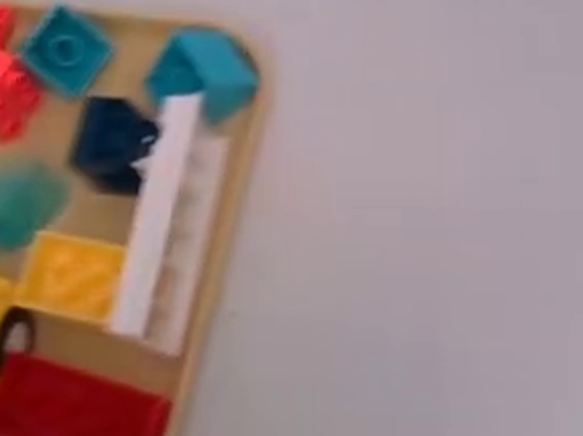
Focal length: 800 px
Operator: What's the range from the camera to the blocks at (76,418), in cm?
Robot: It's 28.8 cm away.
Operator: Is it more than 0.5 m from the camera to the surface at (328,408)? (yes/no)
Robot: No.
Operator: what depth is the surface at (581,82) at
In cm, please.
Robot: Depth: 33.2 cm.
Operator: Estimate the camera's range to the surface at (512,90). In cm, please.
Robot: I'd say 33.4 cm.
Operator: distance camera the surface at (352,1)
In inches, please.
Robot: 14.1 in from the camera.
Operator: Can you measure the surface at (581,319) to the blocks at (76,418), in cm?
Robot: The distance is about 18.8 cm.
